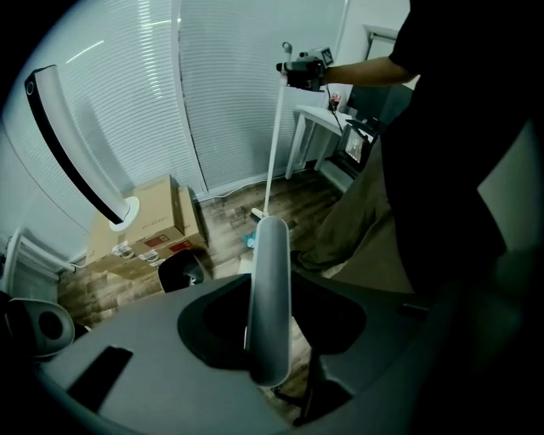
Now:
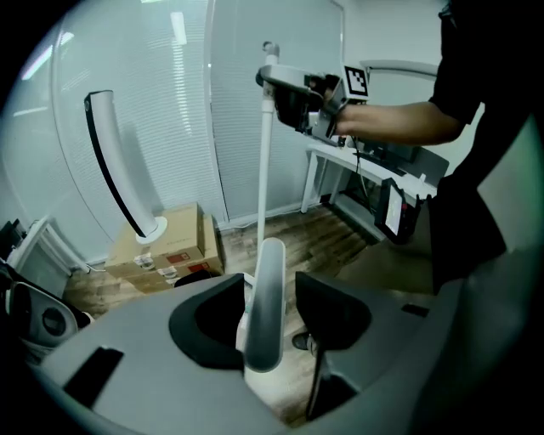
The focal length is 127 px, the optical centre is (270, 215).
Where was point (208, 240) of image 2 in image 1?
[187, 216]
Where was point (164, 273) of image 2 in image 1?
[146, 257]
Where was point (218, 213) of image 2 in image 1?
[195, 183]
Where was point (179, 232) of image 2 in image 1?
[154, 212]
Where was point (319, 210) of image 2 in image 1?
[303, 176]
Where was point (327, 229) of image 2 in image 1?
[311, 197]
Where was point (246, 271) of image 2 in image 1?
[232, 244]
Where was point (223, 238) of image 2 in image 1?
[204, 210]
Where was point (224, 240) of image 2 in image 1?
[205, 211]
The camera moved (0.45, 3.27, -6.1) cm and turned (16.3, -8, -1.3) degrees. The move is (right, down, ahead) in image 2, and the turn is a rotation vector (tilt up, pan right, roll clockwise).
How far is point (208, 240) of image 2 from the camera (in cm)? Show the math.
Match in image 1: (187, 216)
Lens distortion: too large to triangulate
Depth by eye ≈ 79.4 cm
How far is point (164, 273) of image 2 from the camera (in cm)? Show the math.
Match in image 1: (146, 257)
Lens distortion: too large to triangulate
Depth by eye ≈ 61.2 cm
